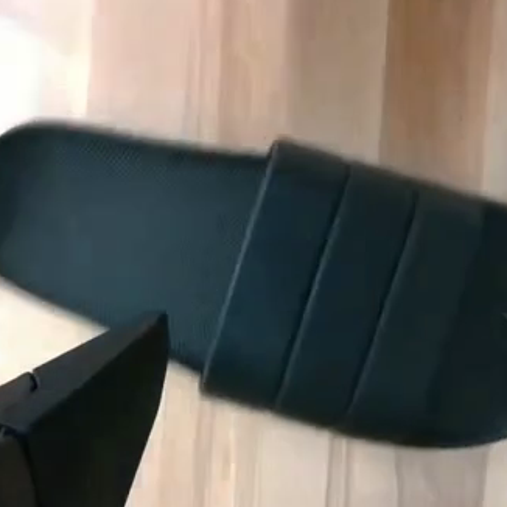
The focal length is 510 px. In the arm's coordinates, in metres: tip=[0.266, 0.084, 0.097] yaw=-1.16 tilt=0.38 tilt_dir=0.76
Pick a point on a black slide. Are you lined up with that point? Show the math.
Black slide: pixel (333, 274)
Going straight down, the gripper lands at: (351, 302)
Gap right in the picture ≈ -0.006 m
Gap up in the picture ≈ 0.010 m
Picture right, in the arm's axes = (cos(yaw), sin(yaw)) = (cos(-1.16), sin(-1.16)) = (0.399, -0.917)
Picture up, in the arm's axes = (-sin(yaw), cos(yaw)) = (0.917, 0.399)
Move = gap right × picture right + gap up × picture up = -0.006 × (0.399, -0.917) + 0.010 × (0.917, 0.399) = (0.007, 0.009) m
Goal = tip + move = (0.266, 0.084) + (0.007, 0.009) = (0.273, 0.093) m
Length of the move = √(0.007² + 0.009²) = 0.011 m
Lined up (within 0.02 m)? 0.011 < 0.02, so yes
